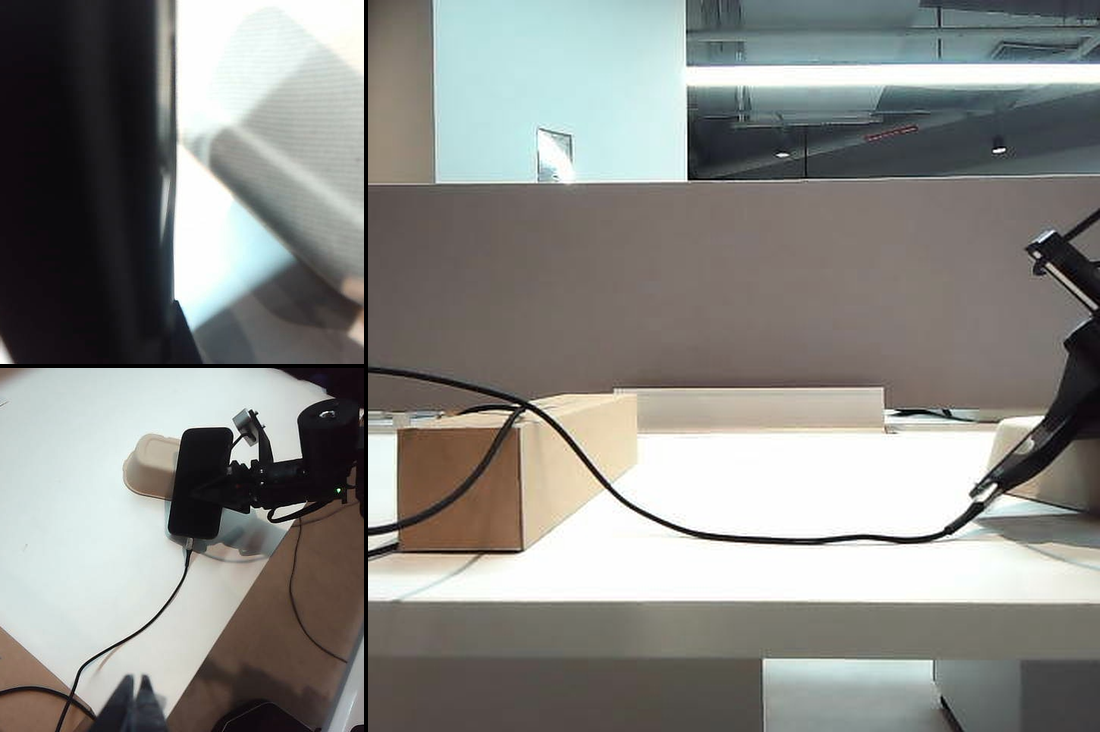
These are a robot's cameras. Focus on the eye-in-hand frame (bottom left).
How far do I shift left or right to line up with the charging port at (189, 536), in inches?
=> 1.3 in to the right
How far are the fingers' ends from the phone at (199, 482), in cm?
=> 44.9 cm
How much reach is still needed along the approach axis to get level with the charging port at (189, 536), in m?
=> 0.402 m
